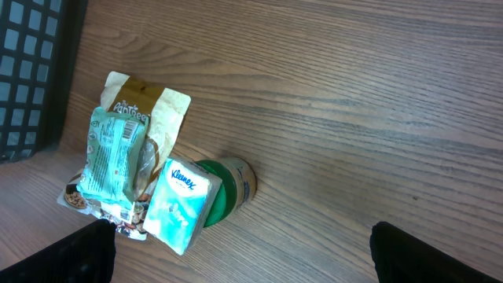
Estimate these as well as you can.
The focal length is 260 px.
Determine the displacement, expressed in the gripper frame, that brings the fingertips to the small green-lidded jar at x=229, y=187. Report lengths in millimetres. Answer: Left by 20 millimeters, then down by 74 millimeters, then forward by 136 millimeters
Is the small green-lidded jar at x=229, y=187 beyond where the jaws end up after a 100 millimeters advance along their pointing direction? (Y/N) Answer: Y
